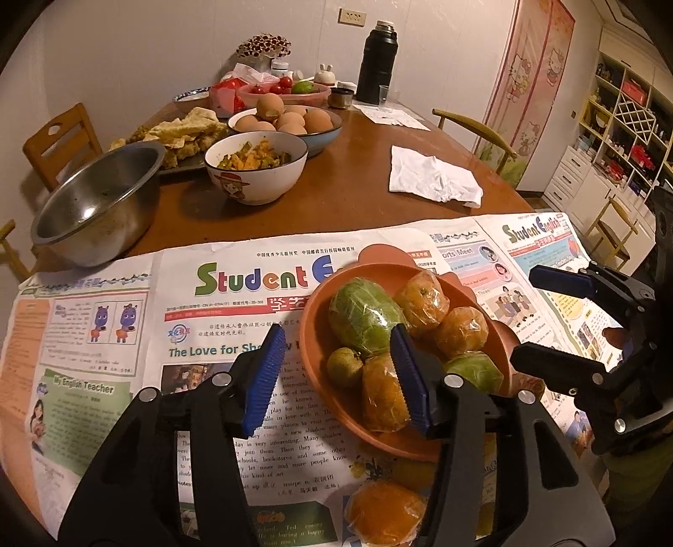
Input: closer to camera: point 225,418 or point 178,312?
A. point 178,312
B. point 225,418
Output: B.
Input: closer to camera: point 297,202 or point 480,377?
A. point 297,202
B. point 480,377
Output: B.
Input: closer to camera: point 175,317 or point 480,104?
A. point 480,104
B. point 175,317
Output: B.
